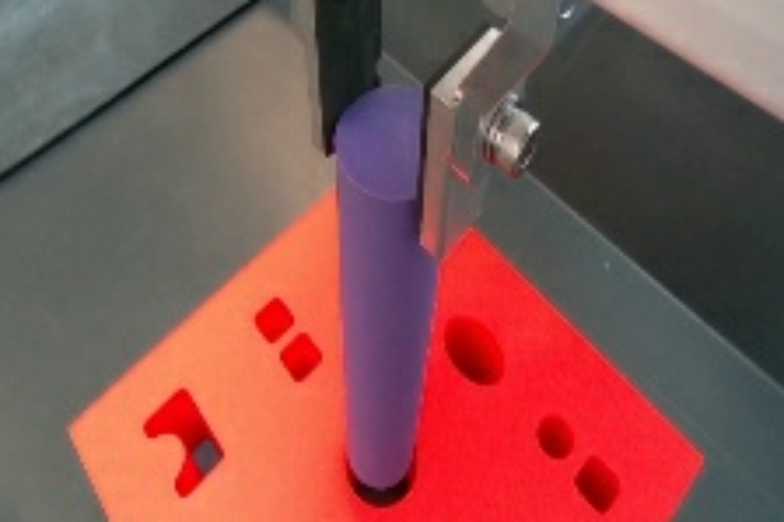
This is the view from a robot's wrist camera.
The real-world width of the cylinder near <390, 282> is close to 3cm.
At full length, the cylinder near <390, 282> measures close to 15cm.
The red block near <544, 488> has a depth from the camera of 26cm.
